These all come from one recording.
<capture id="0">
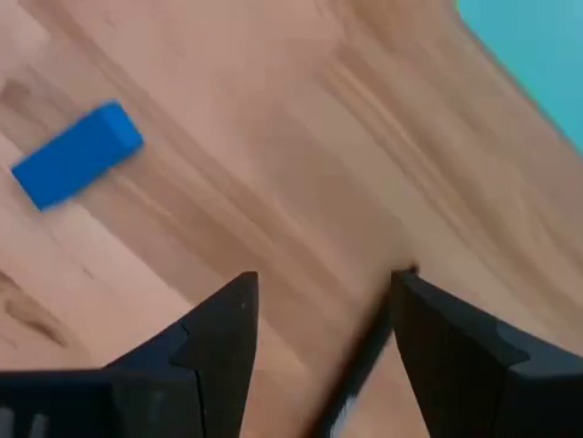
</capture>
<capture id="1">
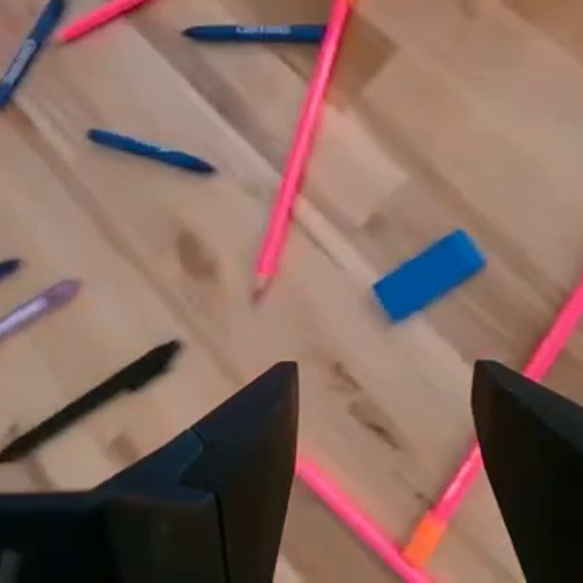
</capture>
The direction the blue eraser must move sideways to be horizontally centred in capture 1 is left.
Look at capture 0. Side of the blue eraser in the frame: left.
